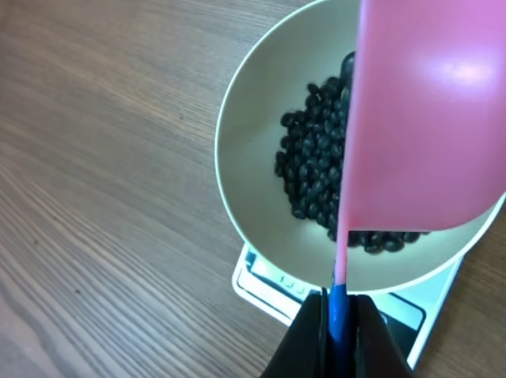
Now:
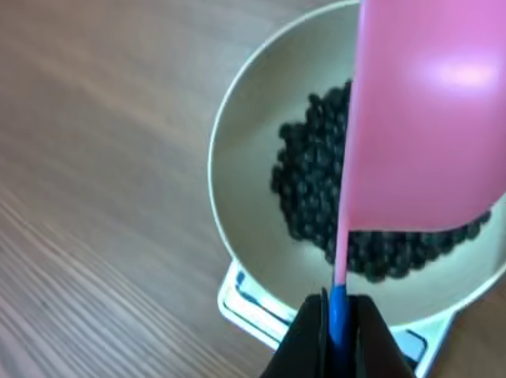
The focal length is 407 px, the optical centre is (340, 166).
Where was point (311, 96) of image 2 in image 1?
[310, 85]
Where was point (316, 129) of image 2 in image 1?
[315, 115]
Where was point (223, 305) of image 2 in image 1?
[237, 285]
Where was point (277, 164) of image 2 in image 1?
[281, 150]
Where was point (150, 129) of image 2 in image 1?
[166, 125]
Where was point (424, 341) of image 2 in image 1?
[422, 311]
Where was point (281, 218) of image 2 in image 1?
[286, 200]
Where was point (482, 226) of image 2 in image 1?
hidden
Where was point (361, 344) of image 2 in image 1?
on the gripper
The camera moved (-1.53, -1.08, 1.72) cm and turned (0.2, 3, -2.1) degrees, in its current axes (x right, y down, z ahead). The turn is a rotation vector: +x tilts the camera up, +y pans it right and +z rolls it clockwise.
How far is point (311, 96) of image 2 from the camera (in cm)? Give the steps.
Match in image 1: (310, 85)
Lens distortion: small
With the camera's turn undone = (310, 85) rotated by (-0.2, -3, 2.1) degrees = (291, 85)
Parallax in x = 291 − 311 = -20 px
Pixels from centre = 291 − 340 = -49 px
Depth = (focal length × move right − pixels from centre × move ahead) / parallax = (407 × (-1.53) − (-49) × 1.72) / (-20) = (-622.71 − (-84.28)) / (-20) = -538.43 / (-20) = 26.9 cm
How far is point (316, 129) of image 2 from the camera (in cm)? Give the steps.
Match in image 1: (315, 115)
Lens distortion: small
With the camera's turn undone = (315, 115) rotated by (-0.2, -3, 2.1) degrees = (295, 115)
Parallax in x = 295 − 316 = -21 px
Pixels from centre = 295 − 340 = -45 px
Depth = (focal length × move right − pixels from centre × move ahead) / parallax = (407 × (-1.53) − (-45) × 1.72) / (-21) = (-622.71 − (-77.4)) / (-21) = -545.31 / (-21) = 26.0 cm
